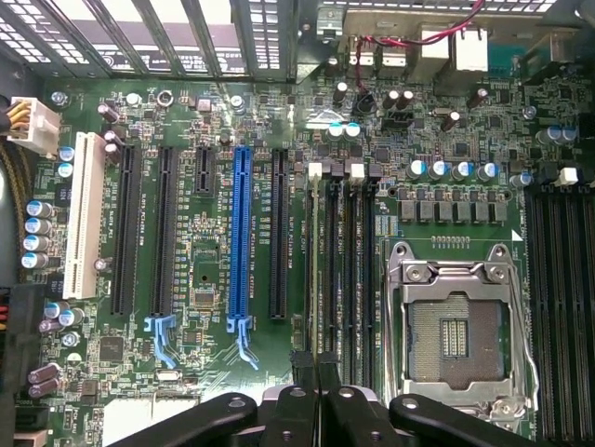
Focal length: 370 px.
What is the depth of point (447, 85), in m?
0.204
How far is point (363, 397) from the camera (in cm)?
9.9
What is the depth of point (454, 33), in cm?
18.7
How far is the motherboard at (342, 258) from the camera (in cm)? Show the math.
Real size ≈ 26.9 cm
Endpoints: (30, 264), (526, 256)
Size in pixels = √((526 - 30)² + (264 - 256)²) = 496 px
Distance = focal length × real size / size in pixels = 370 × 26.9 / 496 = 20.1 cm
